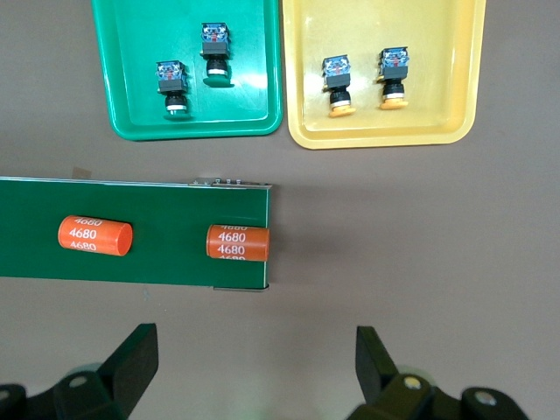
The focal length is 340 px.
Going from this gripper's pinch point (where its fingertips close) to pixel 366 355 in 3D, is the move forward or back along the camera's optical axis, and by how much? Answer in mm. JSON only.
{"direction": "back", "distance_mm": 35}

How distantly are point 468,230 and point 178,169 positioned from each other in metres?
0.474

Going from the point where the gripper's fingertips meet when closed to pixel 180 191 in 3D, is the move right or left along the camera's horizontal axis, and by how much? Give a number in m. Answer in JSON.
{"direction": "left", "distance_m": 0.130}

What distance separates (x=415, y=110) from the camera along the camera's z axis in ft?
1.640

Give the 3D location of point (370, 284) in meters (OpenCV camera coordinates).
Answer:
(0.149, 0.124, 0.571)

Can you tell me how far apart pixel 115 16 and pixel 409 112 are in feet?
1.464

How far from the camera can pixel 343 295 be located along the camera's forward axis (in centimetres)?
57.7

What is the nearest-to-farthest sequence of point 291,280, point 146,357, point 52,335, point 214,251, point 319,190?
point 146,357 → point 214,251 → point 319,190 → point 291,280 → point 52,335

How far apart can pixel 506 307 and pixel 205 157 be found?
0.563m

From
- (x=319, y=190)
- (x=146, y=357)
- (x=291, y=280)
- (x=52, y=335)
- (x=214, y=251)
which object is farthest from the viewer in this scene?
(x=52, y=335)

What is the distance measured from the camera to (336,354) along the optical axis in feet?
1.989

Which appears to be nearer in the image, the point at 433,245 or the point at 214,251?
the point at 214,251

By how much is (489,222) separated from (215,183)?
1.424ft

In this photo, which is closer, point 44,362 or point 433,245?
point 433,245

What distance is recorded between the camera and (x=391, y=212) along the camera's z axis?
53.9cm

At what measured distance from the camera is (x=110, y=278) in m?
0.498

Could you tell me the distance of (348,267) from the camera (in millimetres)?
564

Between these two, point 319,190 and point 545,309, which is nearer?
point 319,190

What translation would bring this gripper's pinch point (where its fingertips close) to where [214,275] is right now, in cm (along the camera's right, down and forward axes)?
(-8.8, 3.4, 33.4)

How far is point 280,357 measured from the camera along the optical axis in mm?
611

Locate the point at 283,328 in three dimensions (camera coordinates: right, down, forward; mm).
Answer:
(1, 206, 596)

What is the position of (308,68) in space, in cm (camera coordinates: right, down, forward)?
(3.8, -20.6, 48.7)

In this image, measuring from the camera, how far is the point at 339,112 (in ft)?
1.584

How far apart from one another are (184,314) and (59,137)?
352 mm

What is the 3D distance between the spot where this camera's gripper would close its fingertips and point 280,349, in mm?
481

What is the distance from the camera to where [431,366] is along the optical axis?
60.7 centimetres

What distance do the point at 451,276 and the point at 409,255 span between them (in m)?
0.082
